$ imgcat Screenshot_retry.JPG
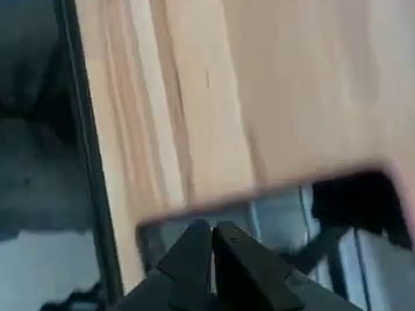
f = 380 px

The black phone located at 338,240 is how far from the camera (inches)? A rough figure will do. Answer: Around 8 in.
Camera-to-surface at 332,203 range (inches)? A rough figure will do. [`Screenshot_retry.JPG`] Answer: Around 8 in.
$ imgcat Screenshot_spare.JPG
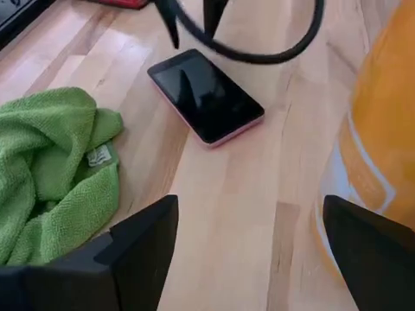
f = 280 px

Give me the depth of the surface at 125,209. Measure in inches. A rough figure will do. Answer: Around 10 in.
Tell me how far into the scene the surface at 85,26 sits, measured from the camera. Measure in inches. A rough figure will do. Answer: Around 18 in.
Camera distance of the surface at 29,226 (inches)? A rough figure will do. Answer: Around 9 in.
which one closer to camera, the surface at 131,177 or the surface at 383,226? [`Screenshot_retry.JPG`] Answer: The surface at 383,226.
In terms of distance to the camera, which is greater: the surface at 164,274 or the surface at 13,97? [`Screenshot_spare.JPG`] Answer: The surface at 13,97.
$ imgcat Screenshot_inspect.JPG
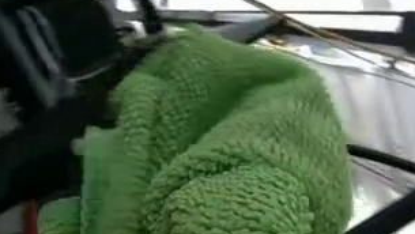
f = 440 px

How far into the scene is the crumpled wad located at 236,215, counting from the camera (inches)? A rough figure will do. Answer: Around 3 in.
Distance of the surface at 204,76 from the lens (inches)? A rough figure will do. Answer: Around 5 in.
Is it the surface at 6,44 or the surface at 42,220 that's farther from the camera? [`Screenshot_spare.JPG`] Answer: The surface at 6,44.
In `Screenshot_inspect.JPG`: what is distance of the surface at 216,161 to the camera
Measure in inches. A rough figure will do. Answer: Around 4 in.
